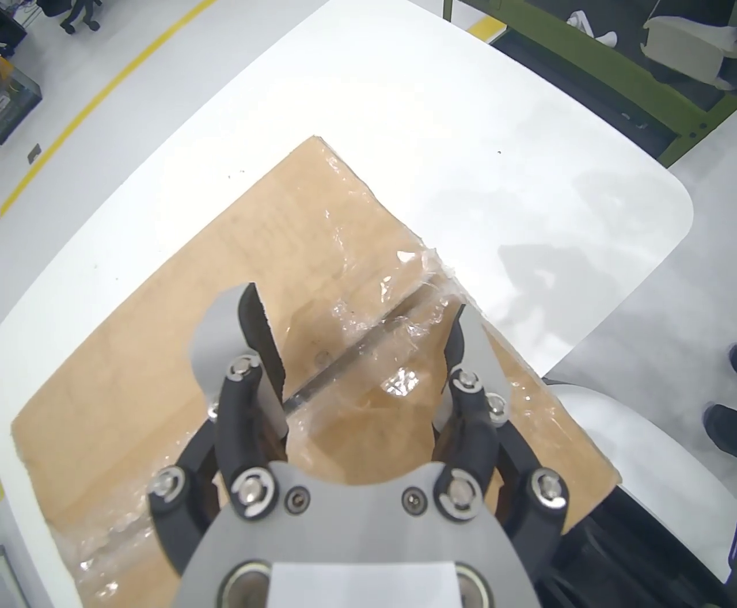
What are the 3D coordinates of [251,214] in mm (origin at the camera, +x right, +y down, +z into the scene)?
(-65, -56, 166)

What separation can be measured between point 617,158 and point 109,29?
287.9 centimetres

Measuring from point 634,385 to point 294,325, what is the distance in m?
1.061

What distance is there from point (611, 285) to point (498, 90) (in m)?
0.268

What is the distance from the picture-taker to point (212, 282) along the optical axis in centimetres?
16.3

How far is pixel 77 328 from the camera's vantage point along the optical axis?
1.283 feet

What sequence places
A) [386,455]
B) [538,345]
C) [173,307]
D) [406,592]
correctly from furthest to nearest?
1. [538,345]
2. [173,307]
3. [386,455]
4. [406,592]

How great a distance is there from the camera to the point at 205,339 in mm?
93

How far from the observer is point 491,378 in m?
0.092

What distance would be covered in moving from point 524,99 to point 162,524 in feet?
1.547

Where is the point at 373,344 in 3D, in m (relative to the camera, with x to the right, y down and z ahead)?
(0.007, 0.019, 0.139)

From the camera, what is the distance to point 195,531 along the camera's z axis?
0.199 ft

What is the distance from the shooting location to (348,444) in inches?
5.33

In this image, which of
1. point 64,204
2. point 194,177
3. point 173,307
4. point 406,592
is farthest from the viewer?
point 64,204

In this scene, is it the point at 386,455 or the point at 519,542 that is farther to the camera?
the point at 386,455

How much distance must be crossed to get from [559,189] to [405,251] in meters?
0.270

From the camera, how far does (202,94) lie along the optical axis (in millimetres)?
1269

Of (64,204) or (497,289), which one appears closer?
(497,289)

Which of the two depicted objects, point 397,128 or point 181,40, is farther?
point 181,40

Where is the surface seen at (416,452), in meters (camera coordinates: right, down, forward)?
(0.028, 0.070, 0.130)

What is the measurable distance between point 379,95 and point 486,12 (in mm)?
542

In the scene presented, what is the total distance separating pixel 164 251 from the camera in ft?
1.256

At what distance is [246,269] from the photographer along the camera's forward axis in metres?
0.160
